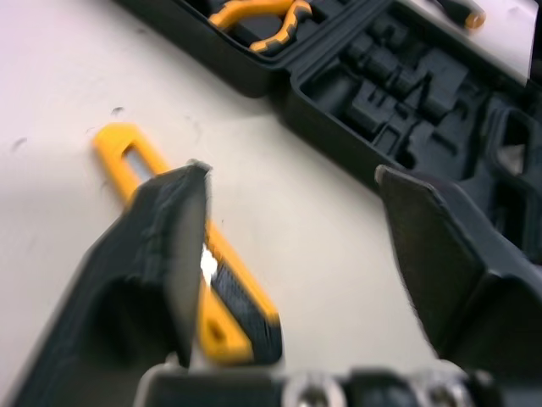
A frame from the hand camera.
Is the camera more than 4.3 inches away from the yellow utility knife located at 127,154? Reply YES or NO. YES
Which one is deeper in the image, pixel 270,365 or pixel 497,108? pixel 497,108
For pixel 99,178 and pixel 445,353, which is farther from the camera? pixel 99,178
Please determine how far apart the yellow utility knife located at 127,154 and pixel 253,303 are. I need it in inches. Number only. 4.0
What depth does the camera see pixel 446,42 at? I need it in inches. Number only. 12.2
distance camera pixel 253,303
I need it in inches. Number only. 5.7
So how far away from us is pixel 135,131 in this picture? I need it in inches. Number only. 7.2
